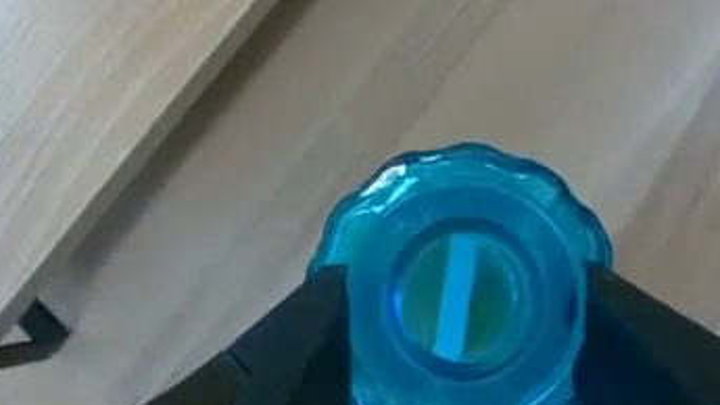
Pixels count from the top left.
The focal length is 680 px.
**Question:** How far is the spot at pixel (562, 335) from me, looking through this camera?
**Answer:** Approximately 4.0 in

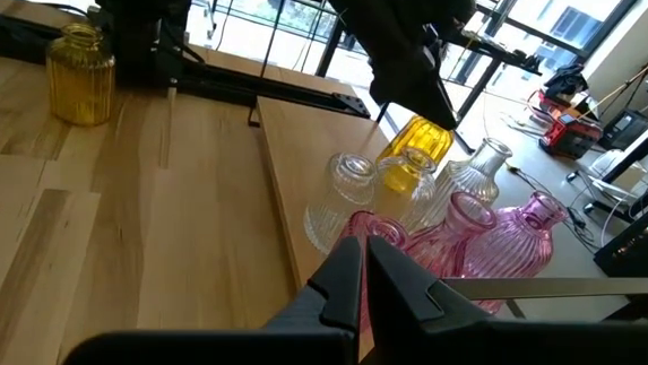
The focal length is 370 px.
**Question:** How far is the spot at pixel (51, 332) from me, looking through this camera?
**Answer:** Approximately 9.6 in

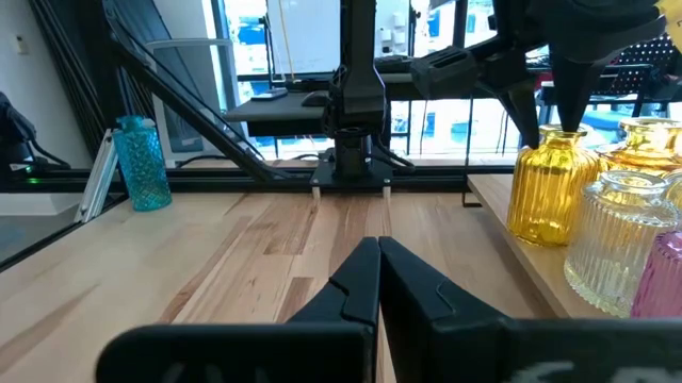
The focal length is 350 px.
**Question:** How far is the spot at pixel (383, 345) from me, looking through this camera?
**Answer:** Approximately 10.2 in

